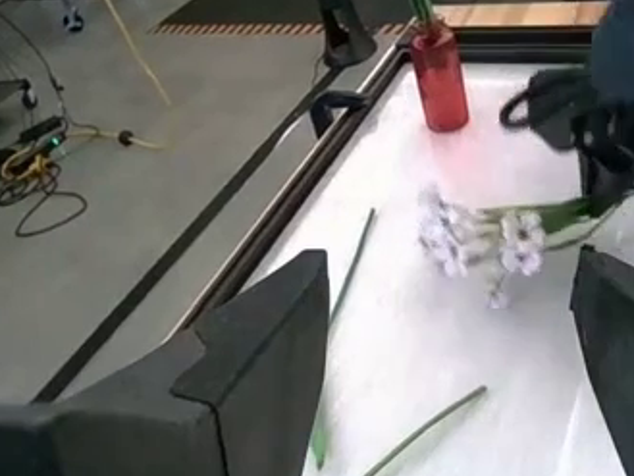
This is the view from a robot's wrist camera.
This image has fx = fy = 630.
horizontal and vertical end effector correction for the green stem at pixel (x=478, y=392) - Right 5.0 centimeters, then down 25.8 centimeters
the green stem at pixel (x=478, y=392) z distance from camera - 46.2 centimeters
